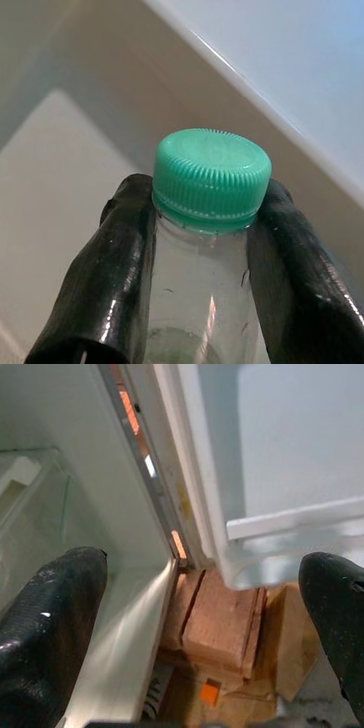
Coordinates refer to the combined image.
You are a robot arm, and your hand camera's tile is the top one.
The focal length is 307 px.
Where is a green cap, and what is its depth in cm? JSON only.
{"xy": [212, 177], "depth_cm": 7.0}
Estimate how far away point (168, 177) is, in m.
0.07
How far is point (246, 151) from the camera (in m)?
0.08
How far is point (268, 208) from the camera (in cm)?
7.7
